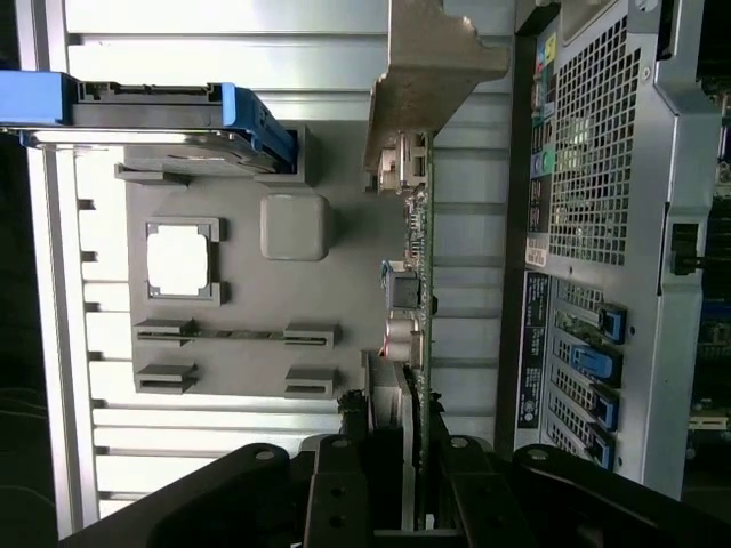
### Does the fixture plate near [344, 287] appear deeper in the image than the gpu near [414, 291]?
Yep

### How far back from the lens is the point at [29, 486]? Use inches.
51.4 inches

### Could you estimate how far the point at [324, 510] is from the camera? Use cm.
7.9 centimetres

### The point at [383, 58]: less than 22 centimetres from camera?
Nope

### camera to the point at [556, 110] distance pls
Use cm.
27.2 centimetres

